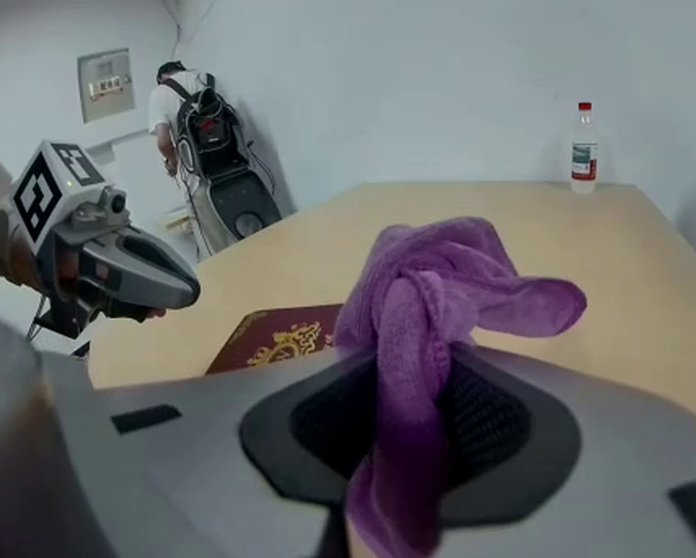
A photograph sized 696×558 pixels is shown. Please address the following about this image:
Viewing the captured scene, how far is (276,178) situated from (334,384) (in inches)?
61.39

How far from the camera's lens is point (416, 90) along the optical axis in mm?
645

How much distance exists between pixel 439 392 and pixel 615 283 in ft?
1.061

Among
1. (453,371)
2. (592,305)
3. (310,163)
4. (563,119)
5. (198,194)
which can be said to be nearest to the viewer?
(453,371)

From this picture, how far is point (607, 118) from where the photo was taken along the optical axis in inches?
12.55

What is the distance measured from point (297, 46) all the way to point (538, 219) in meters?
1.247

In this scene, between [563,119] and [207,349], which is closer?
[207,349]

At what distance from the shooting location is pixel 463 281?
0.341 feet

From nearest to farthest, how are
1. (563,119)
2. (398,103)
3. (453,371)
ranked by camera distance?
(453,371) < (563,119) < (398,103)

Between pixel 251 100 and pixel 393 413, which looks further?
pixel 251 100

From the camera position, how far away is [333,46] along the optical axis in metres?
0.740

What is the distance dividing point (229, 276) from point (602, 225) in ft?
2.541

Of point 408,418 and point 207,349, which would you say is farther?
point 207,349

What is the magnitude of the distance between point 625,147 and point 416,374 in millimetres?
831

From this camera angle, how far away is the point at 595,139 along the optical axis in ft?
1.051

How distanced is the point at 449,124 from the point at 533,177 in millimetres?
331

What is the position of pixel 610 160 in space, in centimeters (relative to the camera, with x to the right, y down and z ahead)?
(71.3, -29.5, 37.2)

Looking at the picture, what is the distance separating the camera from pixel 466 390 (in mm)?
79

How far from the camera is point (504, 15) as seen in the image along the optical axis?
33.4 centimetres

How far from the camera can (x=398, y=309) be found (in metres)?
0.099

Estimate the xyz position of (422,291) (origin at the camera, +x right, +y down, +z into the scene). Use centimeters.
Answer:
(3.0, 0.6, 9.8)

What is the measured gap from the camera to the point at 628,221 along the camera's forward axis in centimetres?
27.0

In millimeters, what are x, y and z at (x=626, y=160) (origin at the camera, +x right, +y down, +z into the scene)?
(749, -287, 338)
